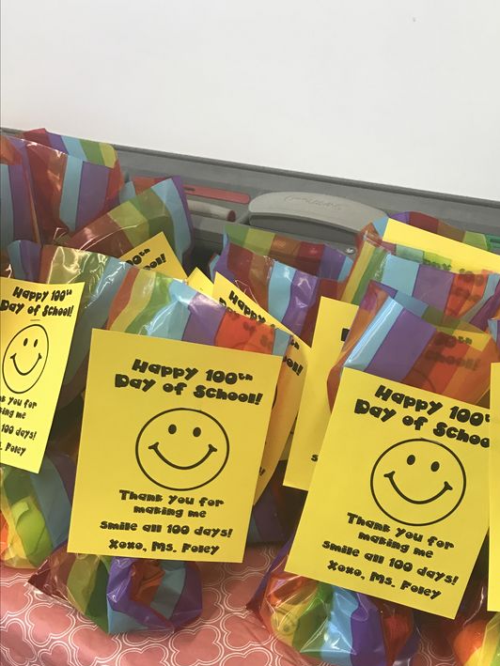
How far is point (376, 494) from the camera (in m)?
0.573
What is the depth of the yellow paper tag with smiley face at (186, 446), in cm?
61.6
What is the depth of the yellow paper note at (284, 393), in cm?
65.7
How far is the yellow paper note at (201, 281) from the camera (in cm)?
68.7
